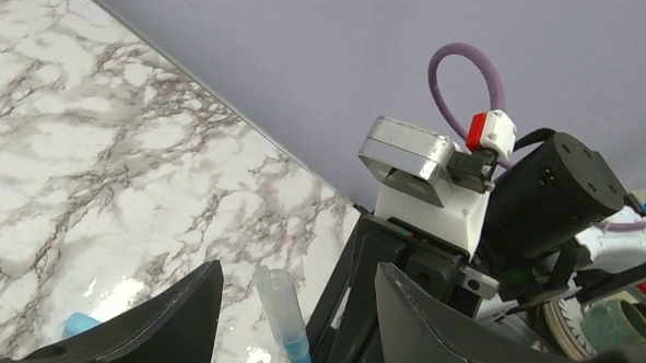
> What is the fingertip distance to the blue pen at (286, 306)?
Around 1.3cm
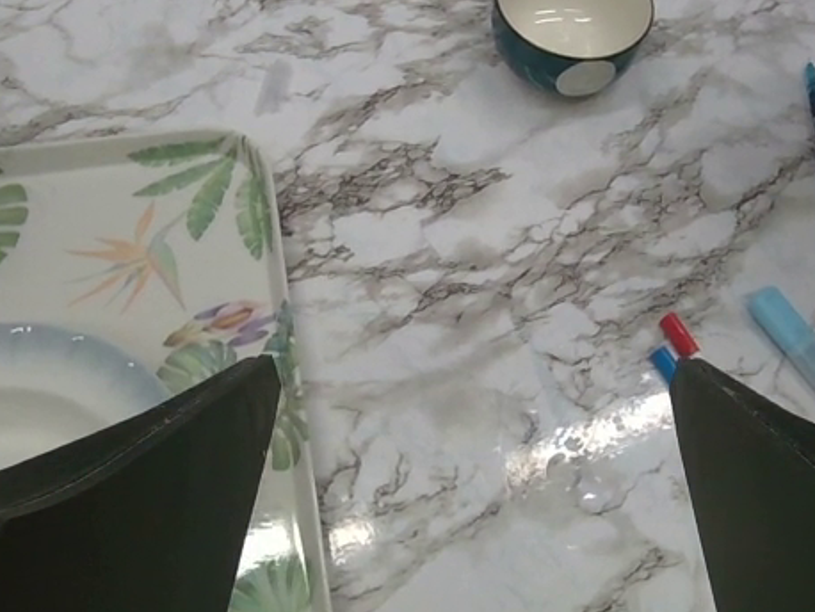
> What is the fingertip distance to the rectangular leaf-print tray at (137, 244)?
Around 35.3cm
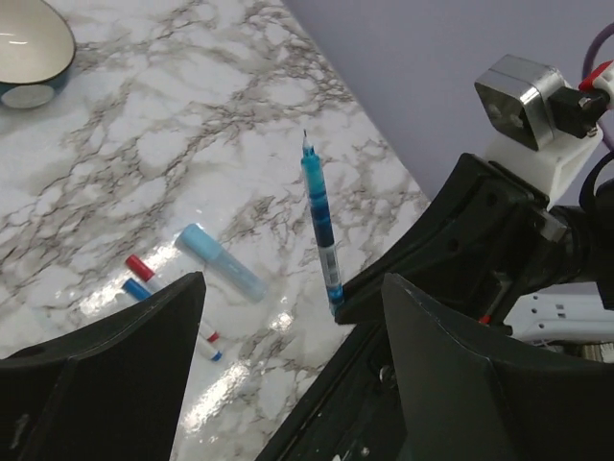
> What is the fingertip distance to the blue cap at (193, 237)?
Around 28.9cm
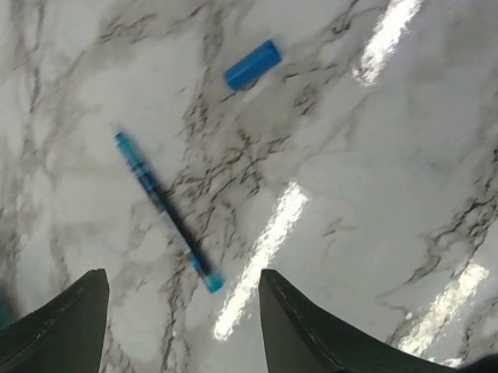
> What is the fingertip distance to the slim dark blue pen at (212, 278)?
Around 13.6cm
